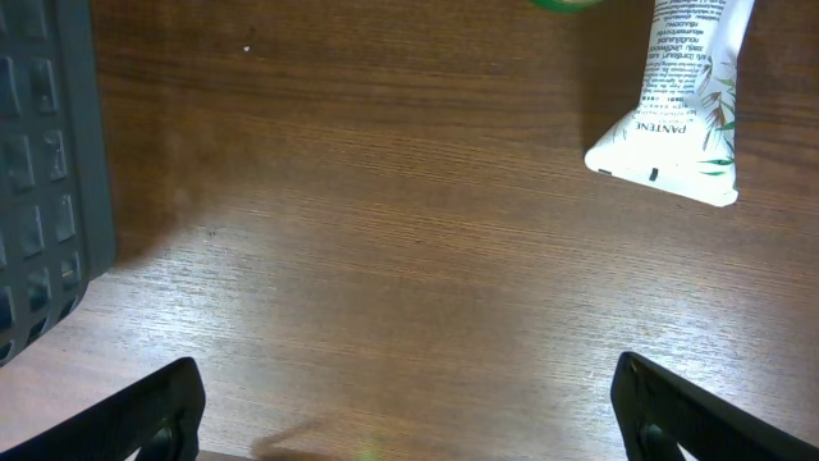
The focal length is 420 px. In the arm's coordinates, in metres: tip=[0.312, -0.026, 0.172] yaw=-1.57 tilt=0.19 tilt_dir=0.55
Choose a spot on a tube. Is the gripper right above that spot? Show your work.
Tube: pixel (667, 147)
Spot straight below the gripper: (437, 201)
Error right in the picture ≈ 0.115 m
Error up in the picture ≈ 0.042 m
Picture right, in the arm's axes = (cos(yaw), sin(yaw)) = (cos(-1.57), sin(-1.57)) = (0.001, -1.000)
Picture up, in the arm's axes = (-sin(yaw), cos(yaw)) = (1.000, 0.001)
Move = error right × picture right + error up × picture up = 0.115 × (0.001, -1.000) + 0.042 × (1.000, 0.001) = (0.042, -0.115) m
Goal = tip + move = (0.312, -0.026) + (0.042, -0.115) = (0.354, -0.141) m
Distance to move = √(0.042² + (-0.115)²) = 0.122 m
Lined up (within 0.02 m)? 0.122 ≥ 0.02, so no
